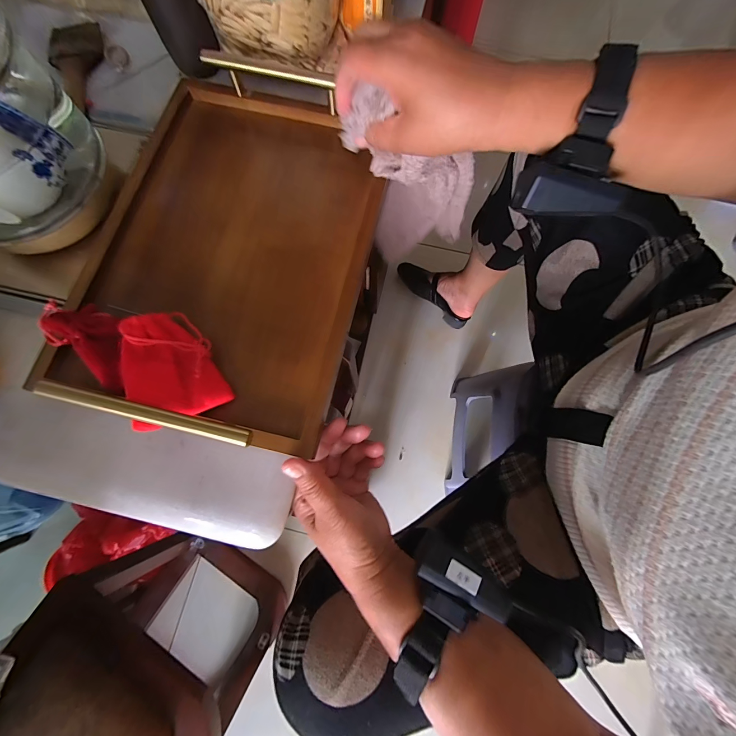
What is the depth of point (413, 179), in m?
0.32
